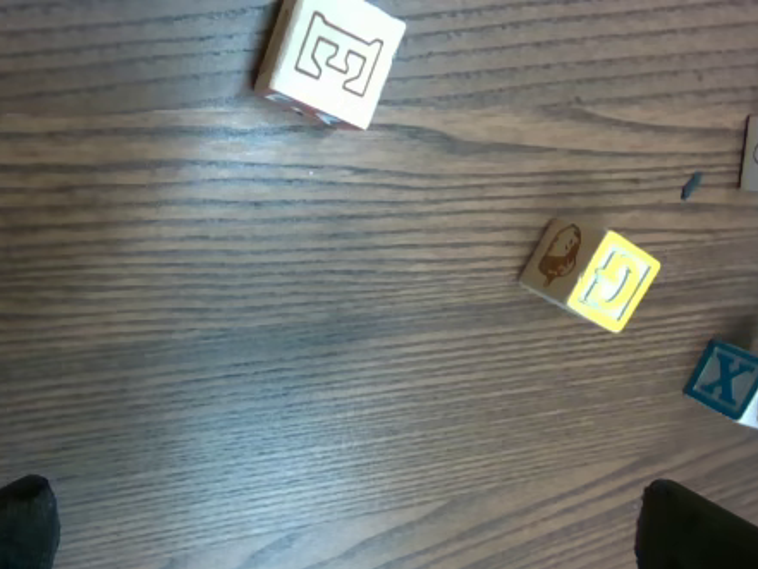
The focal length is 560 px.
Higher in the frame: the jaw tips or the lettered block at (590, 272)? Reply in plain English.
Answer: In the frame, the lettered block at (590, 272) appears higher than the jaw tips.
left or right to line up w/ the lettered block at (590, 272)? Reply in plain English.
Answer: From the hand's current position, the lettered block at (590, 272) is to the right.
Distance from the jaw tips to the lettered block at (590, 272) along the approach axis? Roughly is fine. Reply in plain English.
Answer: The forward offset of the lettered block at (590, 272) from the gripper's fingertips along the gripper's axis is 0.11 m.
